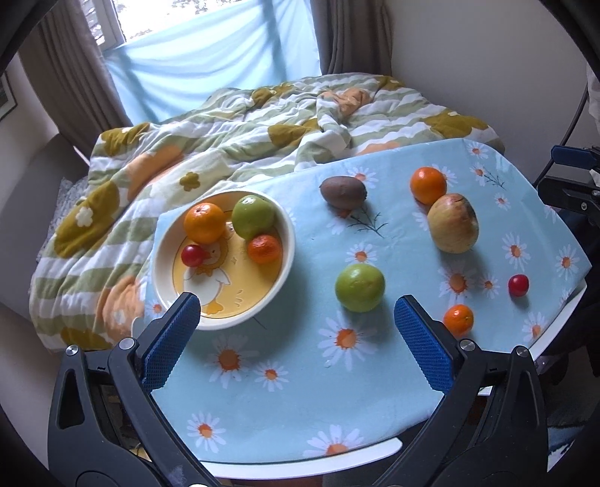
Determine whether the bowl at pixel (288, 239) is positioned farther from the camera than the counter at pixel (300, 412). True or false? true
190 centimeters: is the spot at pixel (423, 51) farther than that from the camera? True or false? false
